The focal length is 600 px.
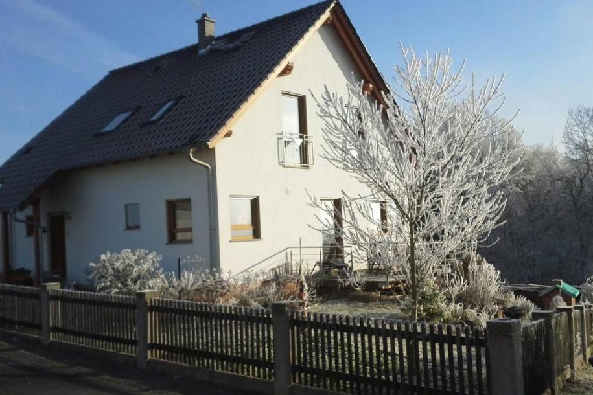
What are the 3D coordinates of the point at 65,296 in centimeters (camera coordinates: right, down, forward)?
(-412, 178, 1082)

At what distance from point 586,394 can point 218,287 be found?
7468mm

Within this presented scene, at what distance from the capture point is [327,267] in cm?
1606

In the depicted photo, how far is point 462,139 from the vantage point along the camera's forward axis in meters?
8.59

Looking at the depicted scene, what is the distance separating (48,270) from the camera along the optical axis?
62.7 feet

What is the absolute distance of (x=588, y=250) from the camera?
36.2m

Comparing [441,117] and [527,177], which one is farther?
[527,177]

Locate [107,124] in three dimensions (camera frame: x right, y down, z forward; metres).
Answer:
(-6.03, -2.33, 19.39)

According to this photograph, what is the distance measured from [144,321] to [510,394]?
18.5ft

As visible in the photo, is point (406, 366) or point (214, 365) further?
point (214, 365)

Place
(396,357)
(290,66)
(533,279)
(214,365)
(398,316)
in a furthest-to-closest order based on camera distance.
(533,279) > (290,66) > (398,316) > (214,365) > (396,357)

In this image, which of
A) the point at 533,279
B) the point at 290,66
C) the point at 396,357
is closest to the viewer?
the point at 396,357

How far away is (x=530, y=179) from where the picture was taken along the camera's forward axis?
128 feet

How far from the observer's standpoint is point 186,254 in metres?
15.3

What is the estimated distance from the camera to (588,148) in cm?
3968

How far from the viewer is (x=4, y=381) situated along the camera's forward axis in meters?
8.70

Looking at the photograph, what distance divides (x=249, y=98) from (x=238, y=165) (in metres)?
1.74

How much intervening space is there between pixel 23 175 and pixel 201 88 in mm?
6685

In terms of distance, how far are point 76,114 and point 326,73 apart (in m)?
9.82

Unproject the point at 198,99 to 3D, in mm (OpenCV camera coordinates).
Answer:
(-2754, -2765, 17013)

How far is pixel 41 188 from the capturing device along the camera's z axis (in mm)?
17740

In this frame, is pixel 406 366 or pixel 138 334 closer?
pixel 406 366

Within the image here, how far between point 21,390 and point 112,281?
557 centimetres
